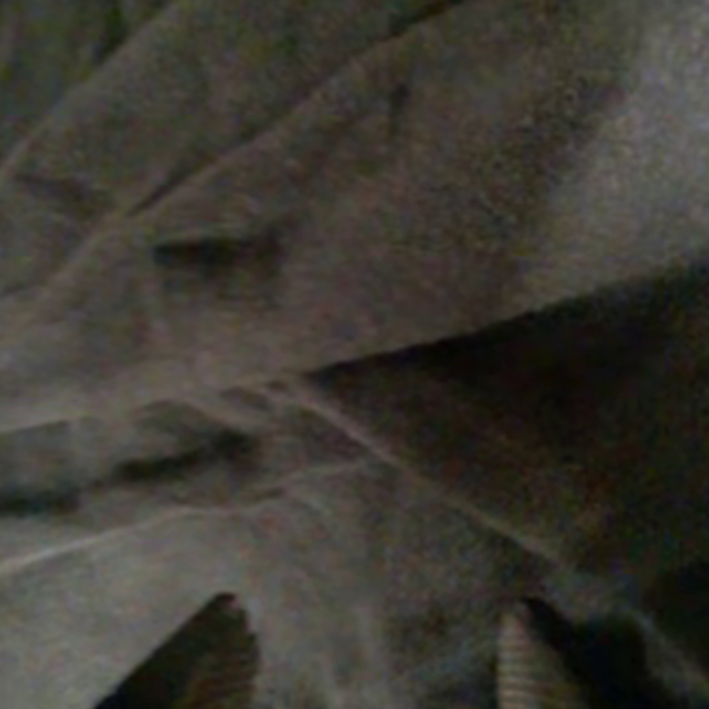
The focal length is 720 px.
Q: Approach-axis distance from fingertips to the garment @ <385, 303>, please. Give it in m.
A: About 0.031 m, forward only.
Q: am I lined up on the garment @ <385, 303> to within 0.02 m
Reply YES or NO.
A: NO
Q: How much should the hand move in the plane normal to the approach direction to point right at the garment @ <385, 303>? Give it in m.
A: It's 0.001 m right and 0.035 m up.
